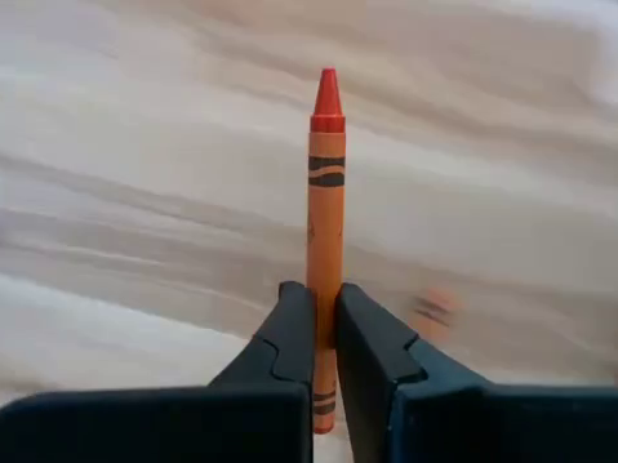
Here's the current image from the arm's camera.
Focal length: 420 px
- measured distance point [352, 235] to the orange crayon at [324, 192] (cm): 9.6
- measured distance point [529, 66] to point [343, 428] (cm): 17.7
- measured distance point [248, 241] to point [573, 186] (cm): 14.2
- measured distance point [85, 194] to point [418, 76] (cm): 15.9
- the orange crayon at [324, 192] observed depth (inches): 3.5
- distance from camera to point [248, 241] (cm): 18.5
